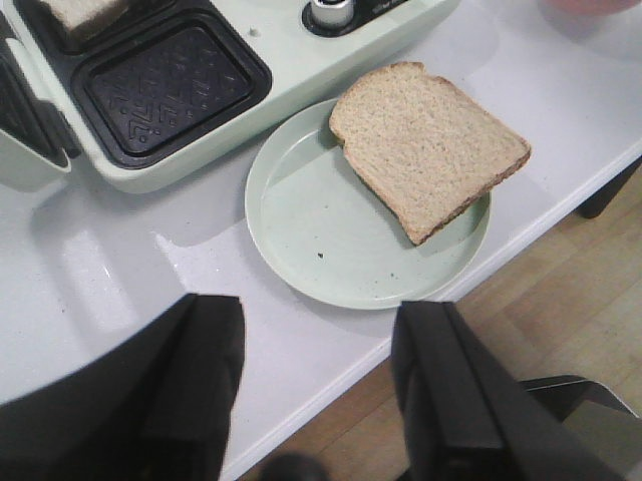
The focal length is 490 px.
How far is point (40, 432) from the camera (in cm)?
6.4
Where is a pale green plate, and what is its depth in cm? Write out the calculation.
Pixel: (322, 229)
Opposite edges: (256, 158), (451, 278)
Span in pixels = sqrt((451 - 256)^2 + (278 - 158)^2) = 229 px
Real span ≈ 17.6 cm
Depth = focal length * real span / span in pixels = 490 * 17.6 / 229 = 37.7 cm
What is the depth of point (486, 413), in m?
0.078
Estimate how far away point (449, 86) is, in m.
0.406
